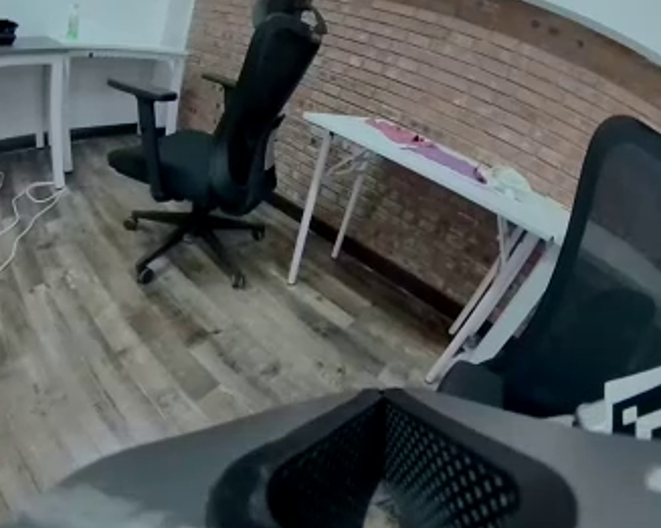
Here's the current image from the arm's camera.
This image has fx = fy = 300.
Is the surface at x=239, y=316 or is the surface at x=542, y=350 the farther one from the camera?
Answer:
the surface at x=239, y=316
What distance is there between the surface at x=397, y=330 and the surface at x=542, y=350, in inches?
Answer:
35.7 in
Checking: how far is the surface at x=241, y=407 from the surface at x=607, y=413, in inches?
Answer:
36.7 in
